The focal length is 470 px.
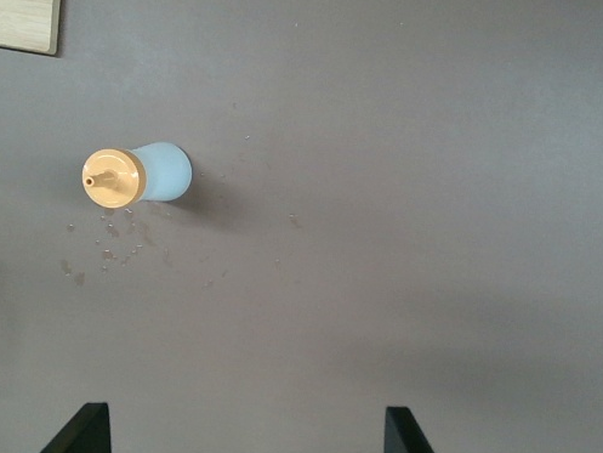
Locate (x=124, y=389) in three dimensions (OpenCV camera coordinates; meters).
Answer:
(-0.241, 0.221, 0.618)

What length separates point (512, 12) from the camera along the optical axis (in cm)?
53.8

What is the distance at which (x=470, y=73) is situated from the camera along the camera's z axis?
21.58 inches

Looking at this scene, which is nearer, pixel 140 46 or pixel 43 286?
pixel 140 46

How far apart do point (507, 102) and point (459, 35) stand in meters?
0.094

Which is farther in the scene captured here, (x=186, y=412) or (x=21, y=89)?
(x=186, y=412)

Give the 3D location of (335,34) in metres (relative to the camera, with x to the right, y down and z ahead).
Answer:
(0.038, -0.218, 0.545)

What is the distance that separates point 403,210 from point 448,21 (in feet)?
0.715

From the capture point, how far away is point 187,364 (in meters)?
0.610

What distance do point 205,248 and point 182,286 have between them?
5.9 cm

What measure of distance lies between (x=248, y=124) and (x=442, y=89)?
22.8 centimetres

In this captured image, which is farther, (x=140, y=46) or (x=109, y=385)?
(x=109, y=385)

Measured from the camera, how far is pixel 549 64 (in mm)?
545

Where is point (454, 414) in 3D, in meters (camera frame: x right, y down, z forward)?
(0.199, 0.246, 0.609)

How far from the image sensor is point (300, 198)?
0.574m

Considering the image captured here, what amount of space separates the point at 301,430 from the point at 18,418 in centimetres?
39.8

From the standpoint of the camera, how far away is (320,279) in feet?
1.929

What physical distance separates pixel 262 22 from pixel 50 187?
331 millimetres

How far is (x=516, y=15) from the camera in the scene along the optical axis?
0.538m

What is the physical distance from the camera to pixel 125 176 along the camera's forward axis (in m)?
0.413

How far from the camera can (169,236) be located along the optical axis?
58.5 cm

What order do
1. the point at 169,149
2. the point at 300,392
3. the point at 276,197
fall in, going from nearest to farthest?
the point at 169,149
the point at 276,197
the point at 300,392

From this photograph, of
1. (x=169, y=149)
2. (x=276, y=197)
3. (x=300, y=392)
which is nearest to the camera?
(x=169, y=149)
